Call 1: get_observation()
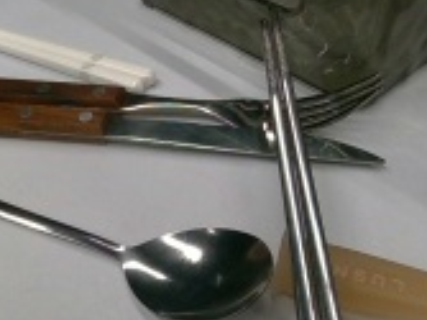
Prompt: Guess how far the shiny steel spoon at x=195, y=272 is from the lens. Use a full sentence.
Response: From the viewpoint of this photo, the shiny steel spoon at x=195, y=272 is 0.163 m away.

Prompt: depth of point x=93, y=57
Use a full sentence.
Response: Measured from the camera, point x=93, y=57 is 0.275 m away.

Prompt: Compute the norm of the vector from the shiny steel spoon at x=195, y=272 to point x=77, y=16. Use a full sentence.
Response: The distance separating the shiny steel spoon at x=195, y=272 and point x=77, y=16 is roughly 0.200 m.

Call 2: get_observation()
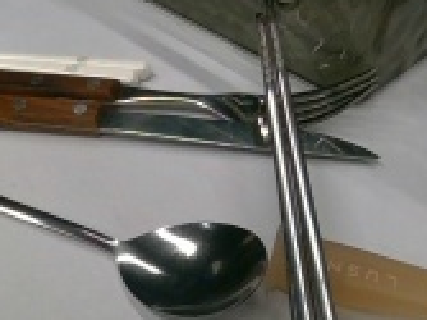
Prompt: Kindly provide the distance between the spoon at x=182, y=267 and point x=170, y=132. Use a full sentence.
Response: The Euclidean distance from the spoon at x=182, y=267 to point x=170, y=132 measures 0.075 m.

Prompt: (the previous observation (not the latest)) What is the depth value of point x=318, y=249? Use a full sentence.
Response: Seen from the camera, point x=318, y=249 lies at a depth of 0.162 m.

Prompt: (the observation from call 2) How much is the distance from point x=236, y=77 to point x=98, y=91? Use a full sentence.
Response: The estimated distance from point x=98, y=91 to point x=236, y=77 is 0.064 m.

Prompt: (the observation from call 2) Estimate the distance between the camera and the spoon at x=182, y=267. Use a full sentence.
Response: The estimated depth of the spoon at x=182, y=267 from the camera is 0.163 m.

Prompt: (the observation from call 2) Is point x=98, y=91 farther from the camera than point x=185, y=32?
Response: no

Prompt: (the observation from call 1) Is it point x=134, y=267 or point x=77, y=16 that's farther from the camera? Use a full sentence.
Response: Given point x=134, y=267 and point x=77, y=16, the farther one from the lens is point x=77, y=16.

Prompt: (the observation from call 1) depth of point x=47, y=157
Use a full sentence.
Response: The distance between the lens and point x=47, y=157 is 0.225 m.

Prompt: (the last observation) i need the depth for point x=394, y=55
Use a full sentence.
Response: The z-distance from the camera to point x=394, y=55 is 0.243 m.

